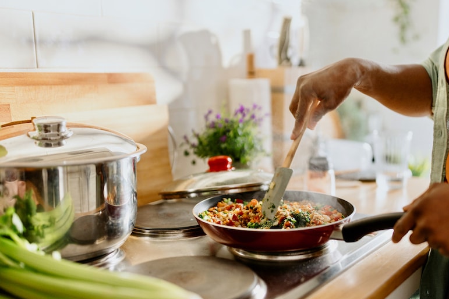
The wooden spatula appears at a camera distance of 1.2 m.
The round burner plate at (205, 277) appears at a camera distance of 1.0 m.
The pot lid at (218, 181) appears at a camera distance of 1.3 m.
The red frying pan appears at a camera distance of 1.1 m.
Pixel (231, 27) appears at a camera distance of 1.8 m.
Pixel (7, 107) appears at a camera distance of 1.2 m.
